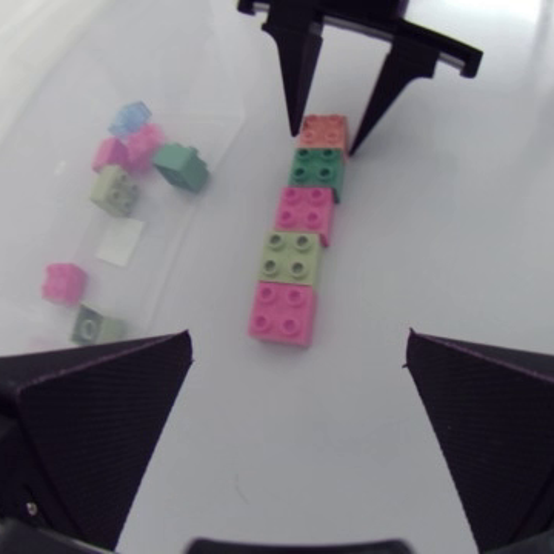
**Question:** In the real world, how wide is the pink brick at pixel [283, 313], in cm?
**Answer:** Something like 3.3 centimetres.

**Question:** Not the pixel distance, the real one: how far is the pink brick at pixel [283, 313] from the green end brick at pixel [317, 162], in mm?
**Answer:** Just about 102 millimetres.

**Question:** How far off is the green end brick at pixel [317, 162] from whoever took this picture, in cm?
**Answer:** The depth is 22.5 centimetres.

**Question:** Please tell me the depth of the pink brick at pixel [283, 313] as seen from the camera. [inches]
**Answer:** 7.4 inches, roughly.

